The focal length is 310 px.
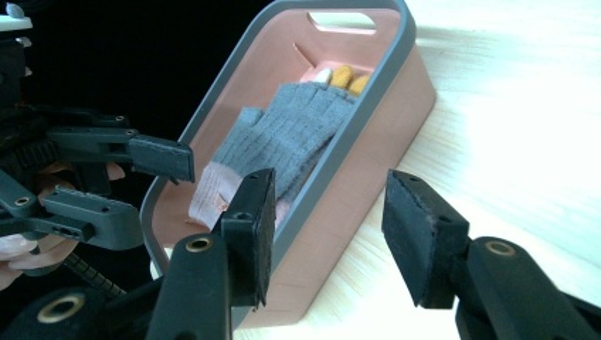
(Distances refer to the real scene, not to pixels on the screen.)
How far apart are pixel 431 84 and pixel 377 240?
0.429 ft

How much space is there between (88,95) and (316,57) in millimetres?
663

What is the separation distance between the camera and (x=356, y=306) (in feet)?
0.763

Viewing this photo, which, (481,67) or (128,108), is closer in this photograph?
(481,67)

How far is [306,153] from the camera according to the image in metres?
0.230

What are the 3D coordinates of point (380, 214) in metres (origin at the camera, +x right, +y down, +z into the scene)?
(0.065, 0.036, 0.248)

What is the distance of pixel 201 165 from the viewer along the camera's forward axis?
341 mm

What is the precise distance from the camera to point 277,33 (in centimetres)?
32.8

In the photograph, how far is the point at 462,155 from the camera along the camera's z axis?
22.5cm

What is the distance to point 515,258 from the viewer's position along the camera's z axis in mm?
63

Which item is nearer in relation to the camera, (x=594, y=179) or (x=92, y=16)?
(x=594, y=179)

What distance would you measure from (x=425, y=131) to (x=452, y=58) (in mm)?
69

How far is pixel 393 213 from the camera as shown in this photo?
94 millimetres

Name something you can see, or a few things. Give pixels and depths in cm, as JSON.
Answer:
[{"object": "pink plastic bin", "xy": [369, 166], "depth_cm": 22.3}]

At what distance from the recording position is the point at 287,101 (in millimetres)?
280

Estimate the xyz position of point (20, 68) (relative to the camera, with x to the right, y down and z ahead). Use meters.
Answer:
(-0.176, -0.064, 0.192)

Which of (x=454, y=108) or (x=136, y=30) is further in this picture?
(x=136, y=30)

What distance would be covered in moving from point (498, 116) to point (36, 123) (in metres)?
0.302
